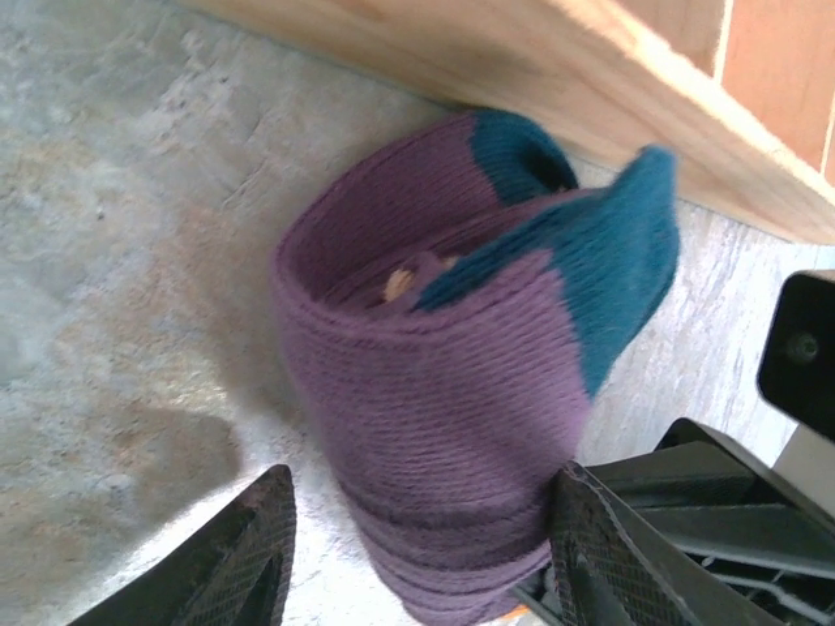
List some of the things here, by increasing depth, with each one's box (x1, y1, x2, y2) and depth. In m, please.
wooden board: [187, 0, 835, 243], 0.095 m
wooden board: [723, 0, 835, 168], 0.189 m

